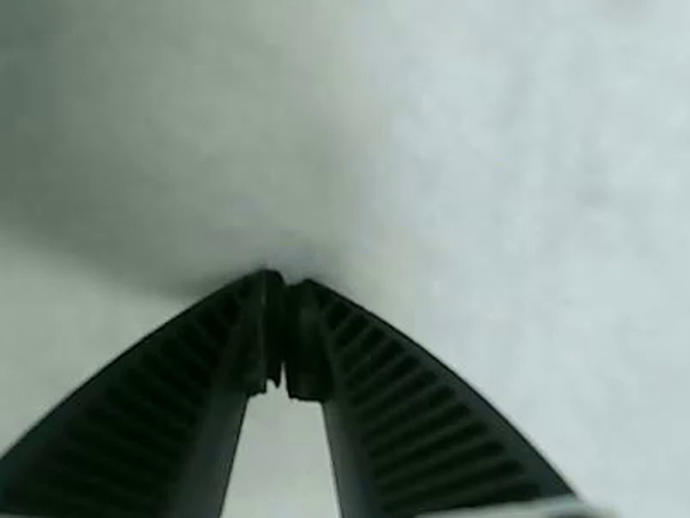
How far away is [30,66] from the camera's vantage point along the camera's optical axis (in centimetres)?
11.5

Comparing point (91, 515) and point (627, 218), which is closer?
point (91, 515)

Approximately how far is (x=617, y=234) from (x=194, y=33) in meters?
0.084

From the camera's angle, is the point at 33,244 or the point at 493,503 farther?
the point at 33,244

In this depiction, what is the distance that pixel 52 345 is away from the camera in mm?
147

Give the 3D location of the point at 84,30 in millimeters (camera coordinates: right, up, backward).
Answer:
(-39, 34, -113)

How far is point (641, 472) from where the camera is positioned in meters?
0.185

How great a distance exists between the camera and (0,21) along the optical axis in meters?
0.111

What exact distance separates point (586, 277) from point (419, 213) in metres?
0.036

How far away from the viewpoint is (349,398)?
10.5 cm

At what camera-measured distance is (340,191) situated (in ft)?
0.454

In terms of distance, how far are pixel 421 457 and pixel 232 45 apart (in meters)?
0.066

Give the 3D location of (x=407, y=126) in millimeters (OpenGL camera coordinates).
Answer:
(11, 22, -130)

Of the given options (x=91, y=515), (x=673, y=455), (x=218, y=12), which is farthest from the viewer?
(x=673, y=455)

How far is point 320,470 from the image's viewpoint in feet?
0.562

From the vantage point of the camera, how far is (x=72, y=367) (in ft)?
0.495

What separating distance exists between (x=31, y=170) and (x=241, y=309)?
0.042m

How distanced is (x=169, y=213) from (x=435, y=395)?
0.187 ft

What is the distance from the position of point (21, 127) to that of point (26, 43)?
1.4 centimetres

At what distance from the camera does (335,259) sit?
5.85 inches

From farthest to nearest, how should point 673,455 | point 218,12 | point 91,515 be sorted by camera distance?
point 673,455, point 218,12, point 91,515

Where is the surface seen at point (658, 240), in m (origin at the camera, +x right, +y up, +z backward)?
(0.057, 0.004, -0.147)

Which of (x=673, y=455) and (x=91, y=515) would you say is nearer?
(x=91, y=515)
